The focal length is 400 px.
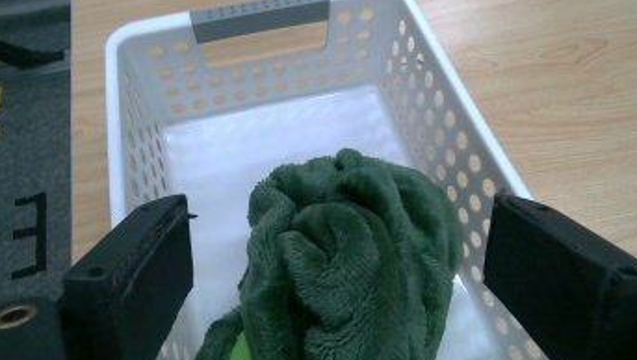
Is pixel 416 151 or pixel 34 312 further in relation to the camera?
pixel 416 151

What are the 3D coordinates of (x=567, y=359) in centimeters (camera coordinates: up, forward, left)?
(-3.3, 7.5, -4.6)

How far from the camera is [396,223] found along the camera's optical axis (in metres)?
0.167

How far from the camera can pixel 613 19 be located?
351 millimetres

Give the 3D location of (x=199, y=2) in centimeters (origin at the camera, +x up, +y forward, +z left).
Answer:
(15.0, 34.1, 10.1)

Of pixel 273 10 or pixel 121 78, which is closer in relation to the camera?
pixel 121 78

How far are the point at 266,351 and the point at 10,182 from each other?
105.8 centimetres

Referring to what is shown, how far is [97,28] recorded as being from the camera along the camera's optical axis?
0.321 metres

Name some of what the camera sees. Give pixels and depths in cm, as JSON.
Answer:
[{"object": "towel", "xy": [350, 279], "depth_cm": 12.8}, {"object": "grey handle", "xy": [262, 15], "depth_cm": 23.0}, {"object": "basket", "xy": [136, 140], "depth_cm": 20.4}]

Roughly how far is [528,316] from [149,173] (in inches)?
7.44

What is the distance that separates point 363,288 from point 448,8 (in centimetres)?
30.0

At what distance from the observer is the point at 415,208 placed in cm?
20.3

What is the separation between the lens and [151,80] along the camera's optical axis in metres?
0.239

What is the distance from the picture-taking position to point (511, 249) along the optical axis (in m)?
0.089

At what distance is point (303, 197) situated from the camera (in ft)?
0.584

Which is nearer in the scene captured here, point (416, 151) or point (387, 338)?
point (387, 338)

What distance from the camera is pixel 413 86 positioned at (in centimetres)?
24.4

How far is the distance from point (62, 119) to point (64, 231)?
31.4cm
